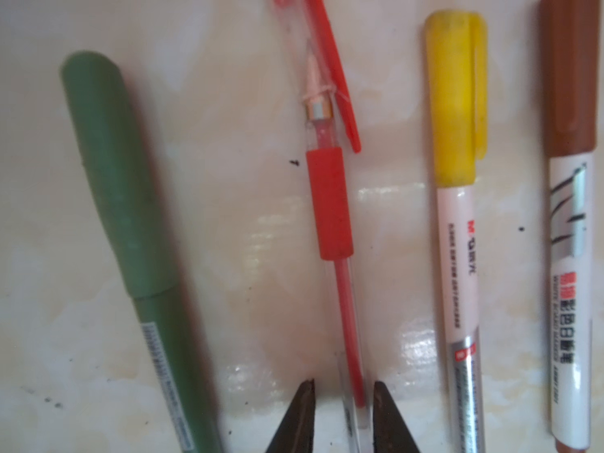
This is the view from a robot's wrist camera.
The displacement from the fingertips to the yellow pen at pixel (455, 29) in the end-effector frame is 2.9 cm right, 10.1 cm up and 2.0 cm forward.
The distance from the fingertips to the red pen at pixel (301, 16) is 11.0 cm.
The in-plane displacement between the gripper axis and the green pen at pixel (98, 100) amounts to 5.9 cm left and 8.6 cm up.
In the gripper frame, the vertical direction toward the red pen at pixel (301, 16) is up.
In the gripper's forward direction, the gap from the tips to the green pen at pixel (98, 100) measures 1.4 cm.
